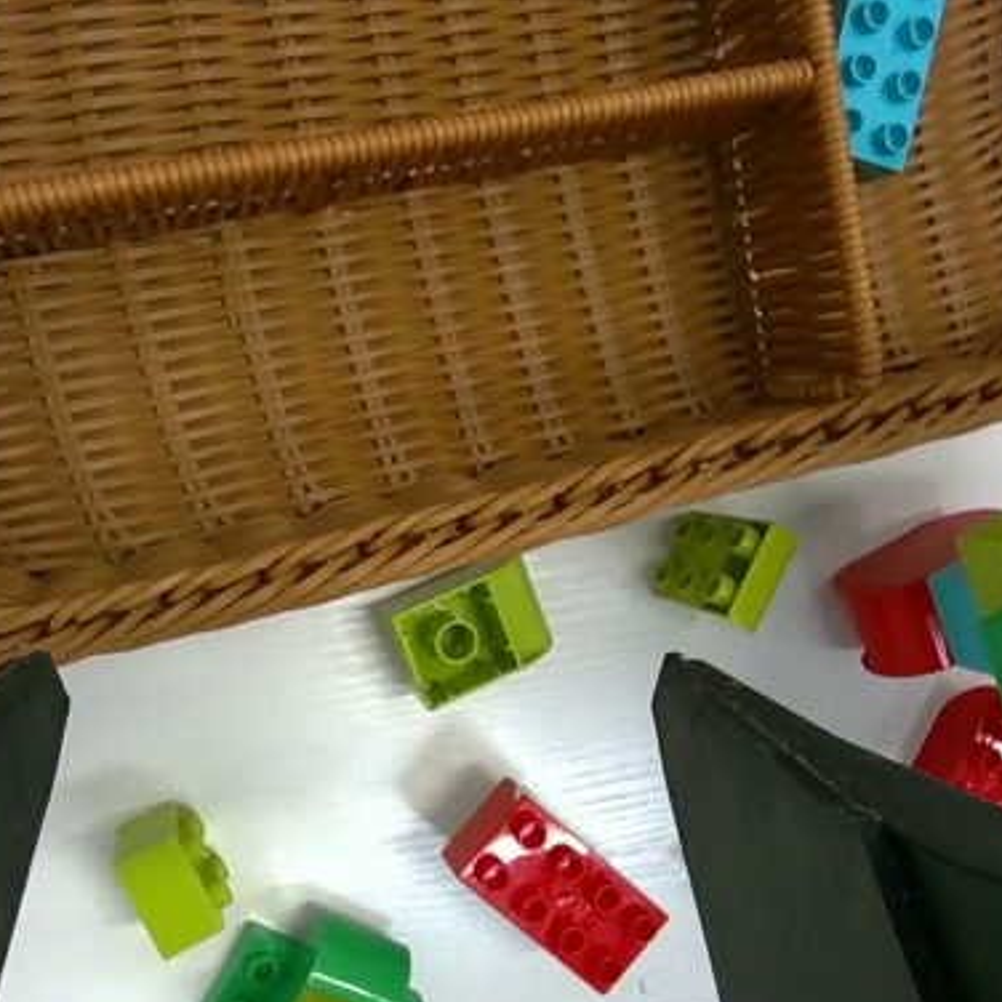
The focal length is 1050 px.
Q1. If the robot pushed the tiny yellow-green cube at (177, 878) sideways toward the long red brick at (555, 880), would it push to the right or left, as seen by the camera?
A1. Right

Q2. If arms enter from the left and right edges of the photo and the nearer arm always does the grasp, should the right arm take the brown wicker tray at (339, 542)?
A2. No

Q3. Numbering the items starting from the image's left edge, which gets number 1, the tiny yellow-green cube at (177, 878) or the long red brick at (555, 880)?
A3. The tiny yellow-green cube

